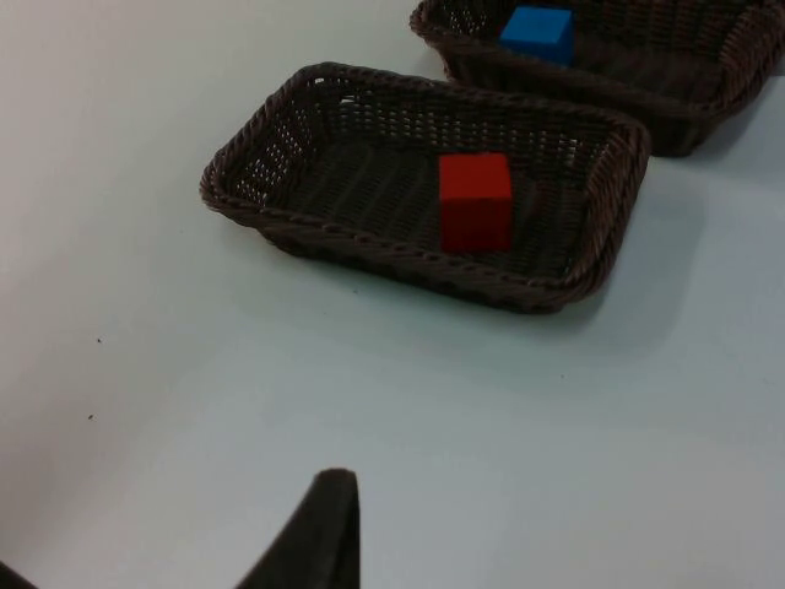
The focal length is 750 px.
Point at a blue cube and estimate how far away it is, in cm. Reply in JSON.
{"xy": [539, 28], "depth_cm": 63.0}
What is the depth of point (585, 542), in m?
0.399
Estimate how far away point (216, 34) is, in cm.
79.5
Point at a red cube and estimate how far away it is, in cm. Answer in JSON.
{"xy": [475, 200], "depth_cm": 50.2}
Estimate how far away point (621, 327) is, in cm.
49.5
